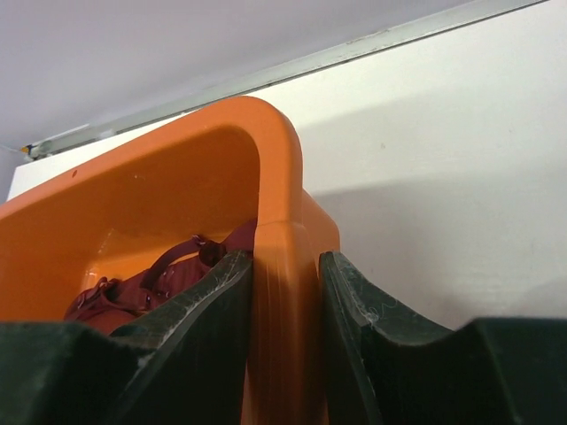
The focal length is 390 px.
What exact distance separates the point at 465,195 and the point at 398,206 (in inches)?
1.87

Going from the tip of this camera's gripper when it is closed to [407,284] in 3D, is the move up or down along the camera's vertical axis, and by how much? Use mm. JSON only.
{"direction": "down", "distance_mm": 33}

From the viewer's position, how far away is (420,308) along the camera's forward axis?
25.8 cm

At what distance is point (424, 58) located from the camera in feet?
1.014

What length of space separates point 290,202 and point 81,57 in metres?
0.405

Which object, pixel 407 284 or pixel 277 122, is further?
pixel 407 284

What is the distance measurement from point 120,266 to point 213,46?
23.9cm

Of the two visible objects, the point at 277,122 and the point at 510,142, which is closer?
the point at 277,122

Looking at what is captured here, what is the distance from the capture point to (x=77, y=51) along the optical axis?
16.53 inches

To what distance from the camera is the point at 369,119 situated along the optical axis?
32.1cm

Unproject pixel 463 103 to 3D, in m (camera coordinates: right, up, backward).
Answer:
(0.134, 0.081, -0.281)

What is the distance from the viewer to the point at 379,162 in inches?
12.01

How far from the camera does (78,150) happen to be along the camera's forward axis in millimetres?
571

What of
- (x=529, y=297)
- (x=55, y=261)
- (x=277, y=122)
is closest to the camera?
(x=277, y=122)

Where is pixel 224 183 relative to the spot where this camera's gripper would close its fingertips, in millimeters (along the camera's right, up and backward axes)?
(-35, 35, -79)

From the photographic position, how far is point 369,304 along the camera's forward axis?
0.090 meters

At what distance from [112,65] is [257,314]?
41.2 cm

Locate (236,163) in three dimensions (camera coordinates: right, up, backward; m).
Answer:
(-0.025, 0.026, -0.206)

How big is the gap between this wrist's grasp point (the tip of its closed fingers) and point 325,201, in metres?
0.178

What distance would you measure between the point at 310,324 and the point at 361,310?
42 millimetres

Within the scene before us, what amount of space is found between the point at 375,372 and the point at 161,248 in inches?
11.88

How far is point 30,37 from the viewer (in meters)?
0.403

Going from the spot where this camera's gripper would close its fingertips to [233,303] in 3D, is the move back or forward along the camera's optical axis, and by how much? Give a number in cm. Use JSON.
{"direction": "back", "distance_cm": 4.2}

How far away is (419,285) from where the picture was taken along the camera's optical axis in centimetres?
26.3

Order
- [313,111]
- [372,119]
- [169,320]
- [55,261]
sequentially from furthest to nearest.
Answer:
[55,261]
[313,111]
[372,119]
[169,320]

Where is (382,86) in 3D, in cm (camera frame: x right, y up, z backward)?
(8.4, 10.7, -32.4)
